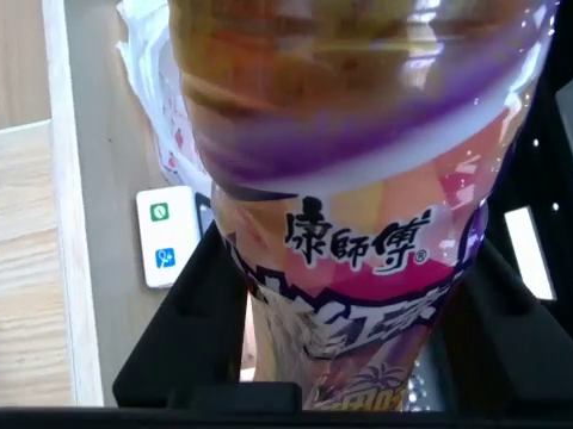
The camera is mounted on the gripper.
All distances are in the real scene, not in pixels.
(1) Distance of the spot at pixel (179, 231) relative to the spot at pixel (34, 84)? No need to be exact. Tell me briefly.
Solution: Estimated: 16 centimetres.
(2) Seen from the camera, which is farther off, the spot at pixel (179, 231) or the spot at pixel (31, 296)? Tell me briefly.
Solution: The spot at pixel (179, 231).
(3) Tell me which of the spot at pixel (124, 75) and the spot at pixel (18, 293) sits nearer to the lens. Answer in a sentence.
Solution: The spot at pixel (18, 293) is closest.
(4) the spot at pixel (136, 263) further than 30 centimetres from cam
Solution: yes
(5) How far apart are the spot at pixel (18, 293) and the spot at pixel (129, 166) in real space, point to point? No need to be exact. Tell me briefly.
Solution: Approximately 16 centimetres.
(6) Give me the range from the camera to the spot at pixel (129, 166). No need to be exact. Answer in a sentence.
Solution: It's roughly 40 centimetres from the lens.
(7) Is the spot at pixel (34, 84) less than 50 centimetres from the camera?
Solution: yes
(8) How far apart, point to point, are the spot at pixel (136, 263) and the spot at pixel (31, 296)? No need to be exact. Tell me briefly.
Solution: Straight line: 9 centimetres.
